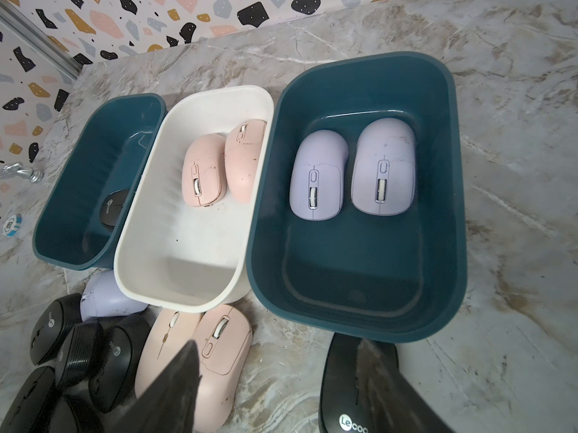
Could you estimate how far the lone black mouse at 346,394 is from the fingertips of the gripper? -> 5.3 inches
